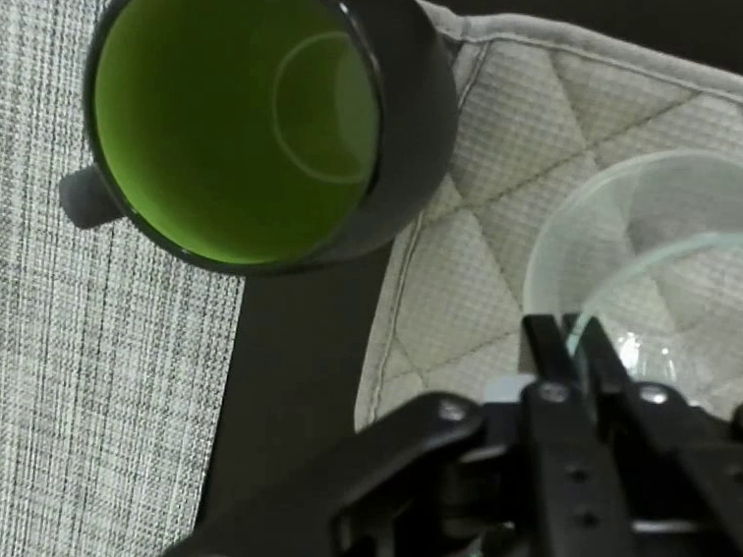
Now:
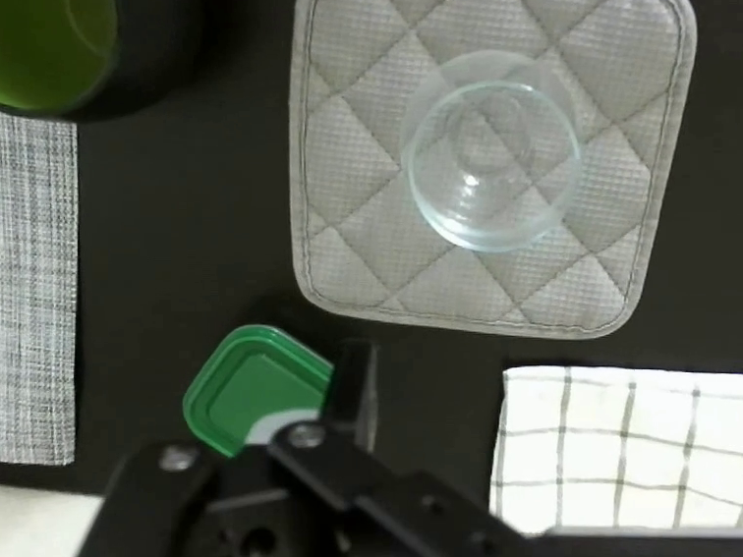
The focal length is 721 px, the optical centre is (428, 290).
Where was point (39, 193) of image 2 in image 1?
[190, 321]
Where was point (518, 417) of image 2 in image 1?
out of view
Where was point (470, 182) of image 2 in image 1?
out of view
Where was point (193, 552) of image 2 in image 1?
on the gripper
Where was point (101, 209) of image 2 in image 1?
[262, 353]
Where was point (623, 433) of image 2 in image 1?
out of view
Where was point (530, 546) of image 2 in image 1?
on the gripper
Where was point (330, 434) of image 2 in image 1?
on the gripper
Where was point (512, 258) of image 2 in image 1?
out of view
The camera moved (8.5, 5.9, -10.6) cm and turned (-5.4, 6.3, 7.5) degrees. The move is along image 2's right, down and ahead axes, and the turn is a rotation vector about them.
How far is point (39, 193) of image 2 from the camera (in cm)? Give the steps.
In image 1: (190, 321)
Lens distortion: small
Corrected for the turn = (190, 321) rotated by (5.4, -6.3, -7.5) degrees = (101, 290)
Disparity in y = 290 − 193 = 97 px
Pixels from centre = 290 − 290 = 0 px
Depth = (focal length × move down − pixels from centre × move ahead) / disparity = (721 × 5.9 − 0 × (-10.6)) / 97 = (4253.9 − 0) / 97 = 4253.9 / 97 = 43.9 cm
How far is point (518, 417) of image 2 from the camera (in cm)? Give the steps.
In image 1: out of view, so can't triangulate
Depth ≈ 46.0 cm
